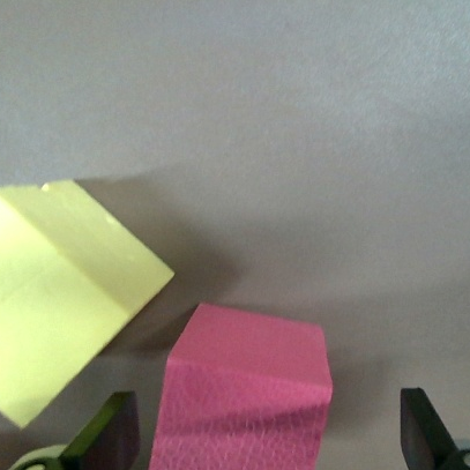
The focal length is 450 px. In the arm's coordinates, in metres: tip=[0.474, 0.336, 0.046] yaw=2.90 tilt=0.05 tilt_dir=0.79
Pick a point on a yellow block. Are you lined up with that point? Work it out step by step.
Yellow block: pixel (38, 276)
Where the gripper would land: (269, 395)
Offset right in the picture ≈ -0.076 m
Offset up in the picture ≈ 0.048 m
Picture right, in the arm's axes = (cos(yaw), sin(yaw)) = (cos(2.90), sin(2.90)) = (-0.971, 0.239)
Picture up, in the arm's axes = (-sin(yaw), cos(yaw)) = (-0.239, -0.971)
Move = offset right · picture right + offset up · picture up = -0.076 · (-0.971, 0.239) + 0.048 · (-0.239, -0.971) = (0.062, -0.065) m
Goal = tip + move = (0.474, 0.336) + (0.062, -0.065) = (0.536, 0.271) m
Length of the move = √(0.062² + (-0.065)²) = 0.090 m
Lined up (within 0.02 m)? 0.090 ≥ 0.02, so no
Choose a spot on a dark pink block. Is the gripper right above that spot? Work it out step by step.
Dark pink block: pixel (246, 395)
Where the gripper would land: (269, 395)
Offset right in the picture ≈ -0.007 m
Offset up in the picture ≈ 0.004 m
Picture right, in the arm's axes = (cos(yaw), sin(yaw)) = (cos(2.90), sin(2.90)) = (-0.971, 0.239)
Picture up, in the arm's axes = (-sin(yaw), cos(yaw)) = (-0.239, -0.971)
Move = offset right · picture right + offset up · picture up = -0.007 · (-0.971, 0.239) + 0.004 · (-0.239, -0.971) = (0.006, -0.006) m
Goal = tip + move = (0.474, 0.336) + (0.006, -0.006) = (0.480, 0.330) m
Length of the move = √(0.006² + (-0.006)²) = 0.008 m
Lined up (within 0.02 m)? 0.008 < 0.02, so yes
